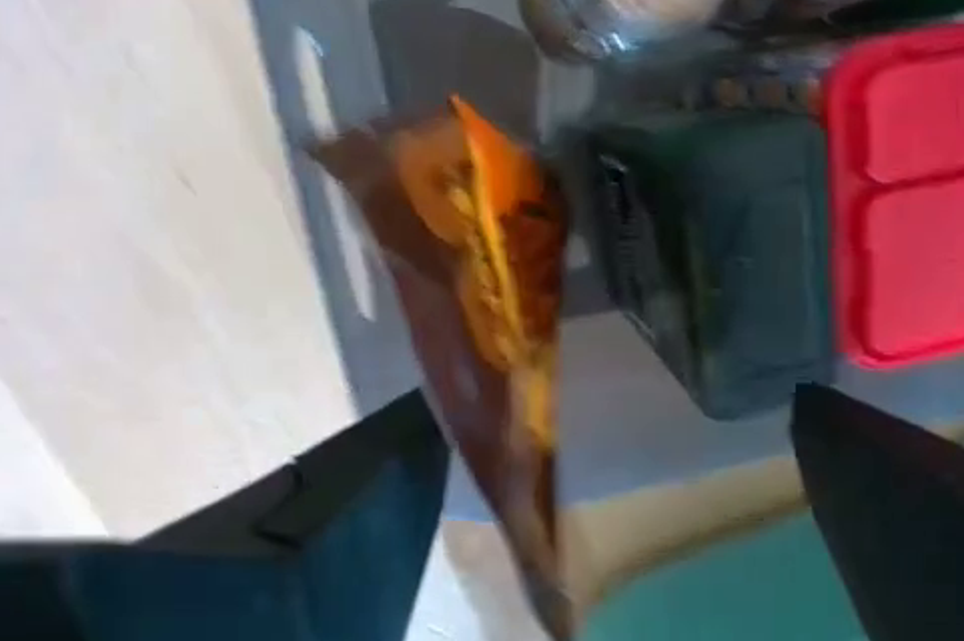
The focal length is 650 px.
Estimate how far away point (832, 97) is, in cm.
11.7
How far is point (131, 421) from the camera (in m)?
0.20
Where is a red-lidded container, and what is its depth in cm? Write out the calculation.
Position in the image: (942, 93)
Edge pixels: (939, 27), (958, 353)
Size in the image = √((958 − 939)² + (353 − 27)²) = 327 px
Real size ≈ 6.5 cm
Depth = focal length × real size / size in the image = 650 × 6.5 / 327 = 12.9 cm
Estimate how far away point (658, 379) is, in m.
0.22
